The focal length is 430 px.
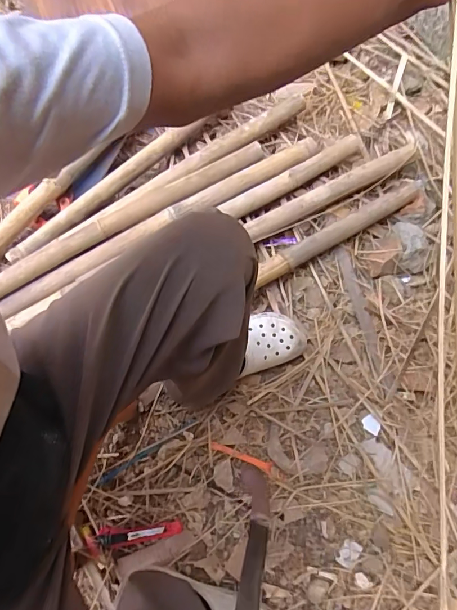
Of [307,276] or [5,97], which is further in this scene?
[307,276]

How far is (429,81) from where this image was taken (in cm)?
105.9

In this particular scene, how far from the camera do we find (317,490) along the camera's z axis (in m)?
0.788

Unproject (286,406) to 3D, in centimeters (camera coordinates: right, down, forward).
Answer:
(11.3, 19.6, 82.7)

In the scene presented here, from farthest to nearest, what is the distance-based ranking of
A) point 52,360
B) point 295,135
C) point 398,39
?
point 398,39, point 295,135, point 52,360

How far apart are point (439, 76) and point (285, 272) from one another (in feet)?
2.202

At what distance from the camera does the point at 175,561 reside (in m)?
0.746

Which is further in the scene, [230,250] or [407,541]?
[407,541]

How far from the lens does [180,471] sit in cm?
79.1

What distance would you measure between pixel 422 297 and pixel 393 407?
0.821ft

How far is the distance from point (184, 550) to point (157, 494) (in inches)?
4.14

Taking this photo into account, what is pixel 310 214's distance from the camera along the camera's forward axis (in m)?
0.874

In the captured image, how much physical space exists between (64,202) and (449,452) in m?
0.922

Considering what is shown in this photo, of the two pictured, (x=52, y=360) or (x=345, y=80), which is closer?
(x=52, y=360)

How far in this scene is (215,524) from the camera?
775 millimetres

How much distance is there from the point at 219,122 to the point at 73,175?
0.340 meters

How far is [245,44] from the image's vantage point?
1.085 ft

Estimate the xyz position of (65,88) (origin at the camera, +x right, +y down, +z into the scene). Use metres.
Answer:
(-0.094, -0.124, 0.246)

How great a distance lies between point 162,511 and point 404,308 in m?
0.622

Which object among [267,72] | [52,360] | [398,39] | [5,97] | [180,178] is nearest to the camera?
[5,97]

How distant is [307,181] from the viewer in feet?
2.984

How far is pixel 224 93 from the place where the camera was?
344 mm

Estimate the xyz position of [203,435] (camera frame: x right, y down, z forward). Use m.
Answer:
(-0.048, 0.250, 0.820)
